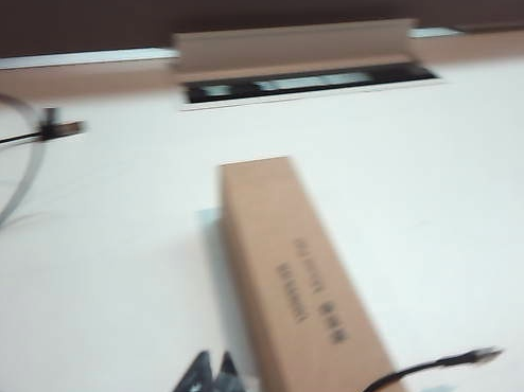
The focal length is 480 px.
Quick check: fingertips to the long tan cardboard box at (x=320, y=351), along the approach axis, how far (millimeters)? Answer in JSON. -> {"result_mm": 133}
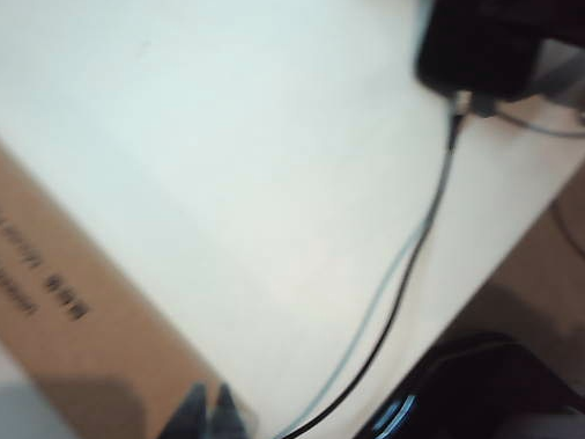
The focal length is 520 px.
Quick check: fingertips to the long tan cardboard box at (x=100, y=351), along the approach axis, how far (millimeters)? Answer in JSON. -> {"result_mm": 136}
